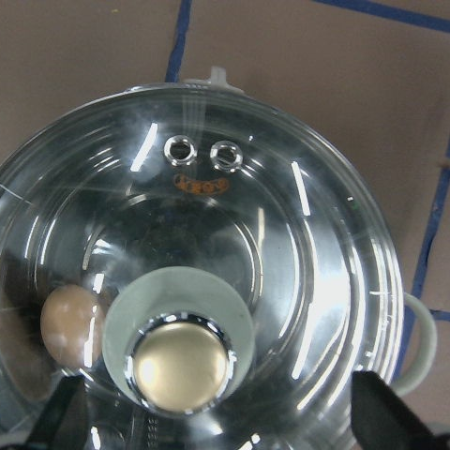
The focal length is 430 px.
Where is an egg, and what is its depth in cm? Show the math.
Location: (71, 325)
Edge pixels: (72, 285), (72, 368)
Span in pixels = 368 - 285 = 83 px
Actual span ≈ 5.3 cm
Distance from the camera = focal length * actual span / span in pixels = 430 * 5.3 / 83 = 27.5 cm
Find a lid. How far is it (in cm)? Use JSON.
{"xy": [182, 219], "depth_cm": 30.3}
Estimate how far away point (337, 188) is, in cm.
23.0
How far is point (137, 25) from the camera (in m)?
0.336
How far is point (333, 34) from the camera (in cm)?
34.4
